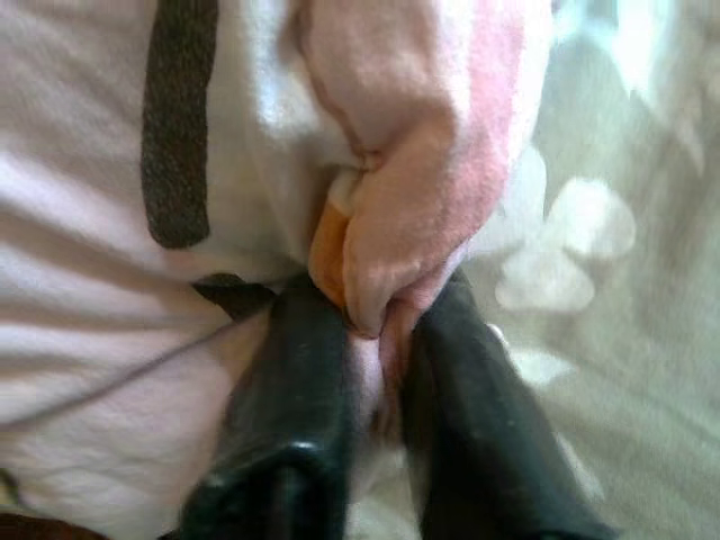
Estimate the real-world distance between pixel 39,250 and pixel 249,117. Answer: 4.4 cm
What's the depth of pixel 271,187 in this frame? Answer: 6.5 cm
Give the depth of pixel 44,163 relative to the camera. Answer: 6.9 cm
Compute the depth of pixel 147,305 in camera coordinates. Answer: 8.4 cm
How far back from the lens is pixel 212,366? Answer: 9.1 cm
Is pixel 249,117 out past 3 cm from the camera? Yes or no? Answer: Yes
Distance of pixel 39,250 from the lens? Answer: 7.5 cm
